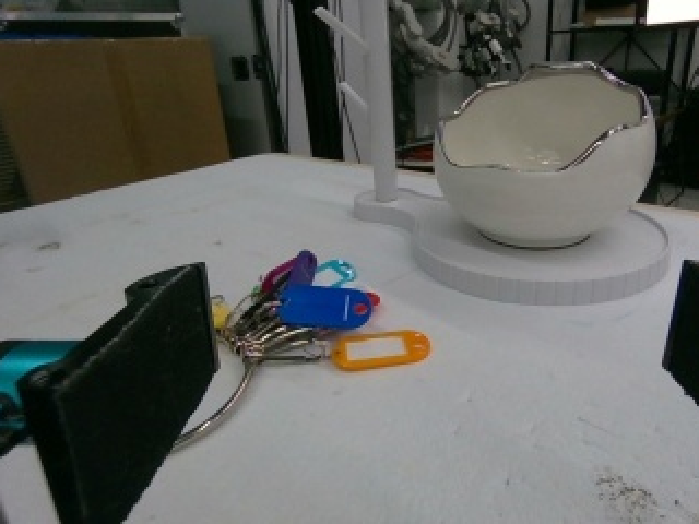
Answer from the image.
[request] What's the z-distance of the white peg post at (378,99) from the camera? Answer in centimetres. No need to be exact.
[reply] 38 cm
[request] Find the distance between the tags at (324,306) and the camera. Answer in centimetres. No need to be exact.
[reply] 23 cm
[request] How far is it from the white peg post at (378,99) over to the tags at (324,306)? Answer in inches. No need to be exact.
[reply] 9 in
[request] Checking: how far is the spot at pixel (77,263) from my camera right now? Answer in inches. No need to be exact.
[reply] 15 in
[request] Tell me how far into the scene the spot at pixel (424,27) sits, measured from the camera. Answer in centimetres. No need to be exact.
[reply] 274 cm
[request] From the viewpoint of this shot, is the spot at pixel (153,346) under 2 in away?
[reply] No
